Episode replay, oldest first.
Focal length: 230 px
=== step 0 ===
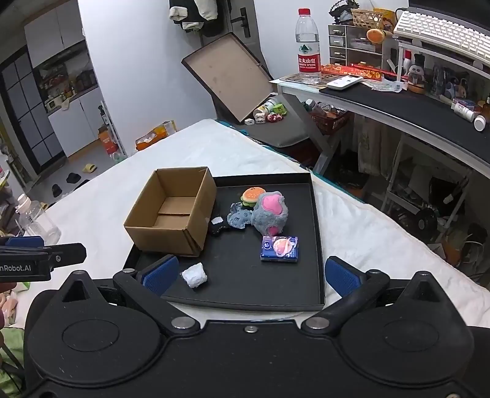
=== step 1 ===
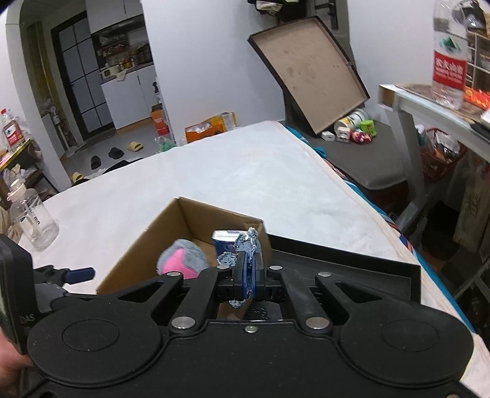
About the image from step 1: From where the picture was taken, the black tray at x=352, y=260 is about 30.8 centimeters away.
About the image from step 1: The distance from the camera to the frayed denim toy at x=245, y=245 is 13.0 centimeters.
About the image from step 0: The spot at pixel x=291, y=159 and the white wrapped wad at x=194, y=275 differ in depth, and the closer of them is the white wrapped wad at x=194, y=275.
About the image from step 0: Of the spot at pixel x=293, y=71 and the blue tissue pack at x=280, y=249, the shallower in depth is the blue tissue pack at x=280, y=249.
